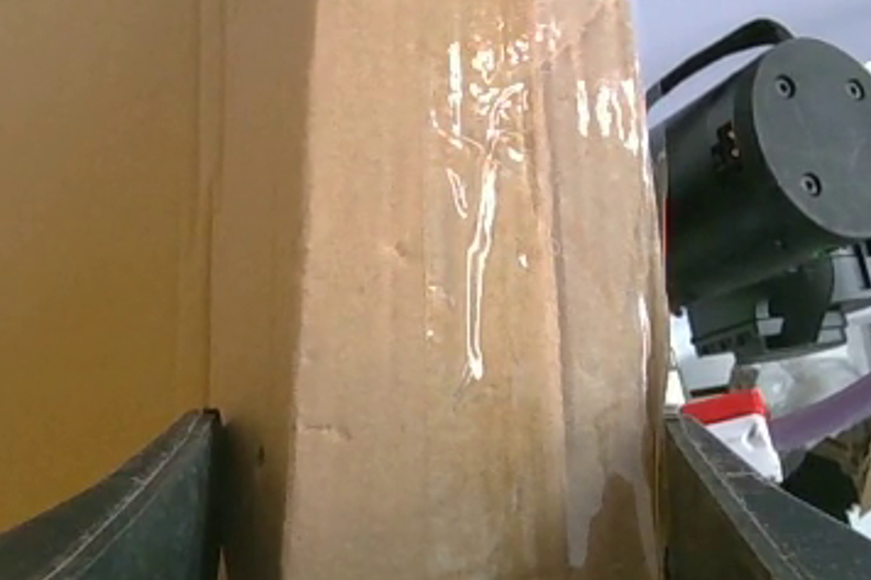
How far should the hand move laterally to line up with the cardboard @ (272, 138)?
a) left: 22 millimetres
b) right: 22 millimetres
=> a) left: 22 millimetres
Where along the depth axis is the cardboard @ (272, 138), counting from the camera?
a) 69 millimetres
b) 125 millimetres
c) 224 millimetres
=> b) 125 millimetres
